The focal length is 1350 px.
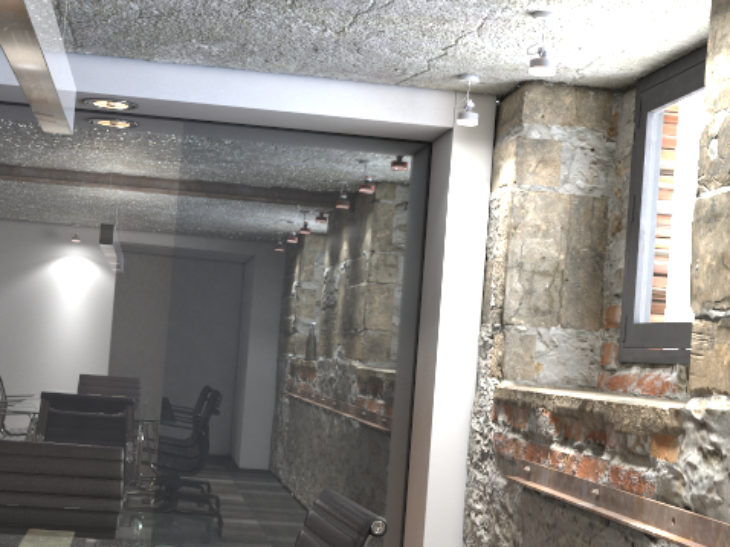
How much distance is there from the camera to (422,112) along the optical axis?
200 inches

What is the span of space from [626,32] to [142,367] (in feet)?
7.57

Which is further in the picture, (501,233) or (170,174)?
(170,174)

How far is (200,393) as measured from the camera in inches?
208

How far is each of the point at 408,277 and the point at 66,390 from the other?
4.67 feet

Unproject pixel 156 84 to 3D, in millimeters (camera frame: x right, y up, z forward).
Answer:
(-761, 687, 4930)

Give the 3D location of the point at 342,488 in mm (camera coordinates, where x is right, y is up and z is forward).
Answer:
(-88, -852, 5354)

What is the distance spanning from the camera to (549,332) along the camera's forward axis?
4788 millimetres

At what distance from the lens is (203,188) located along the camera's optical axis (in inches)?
210

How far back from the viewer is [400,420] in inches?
213

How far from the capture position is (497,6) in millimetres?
3884

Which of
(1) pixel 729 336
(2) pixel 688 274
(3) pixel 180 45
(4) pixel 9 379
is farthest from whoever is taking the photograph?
(4) pixel 9 379

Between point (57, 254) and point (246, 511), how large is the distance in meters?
1.25

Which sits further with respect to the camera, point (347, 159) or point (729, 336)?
point (347, 159)

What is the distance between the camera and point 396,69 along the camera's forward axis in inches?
189

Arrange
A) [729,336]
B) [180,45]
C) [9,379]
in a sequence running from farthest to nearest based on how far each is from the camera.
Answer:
1. [9,379]
2. [180,45]
3. [729,336]

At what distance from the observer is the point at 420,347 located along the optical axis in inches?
211

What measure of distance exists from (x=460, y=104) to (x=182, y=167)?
111cm

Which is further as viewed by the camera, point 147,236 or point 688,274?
point 147,236

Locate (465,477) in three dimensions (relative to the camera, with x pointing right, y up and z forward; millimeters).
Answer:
(371, -759, 5043)

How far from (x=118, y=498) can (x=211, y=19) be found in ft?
5.08

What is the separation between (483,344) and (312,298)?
0.75m

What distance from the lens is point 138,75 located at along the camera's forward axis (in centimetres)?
492
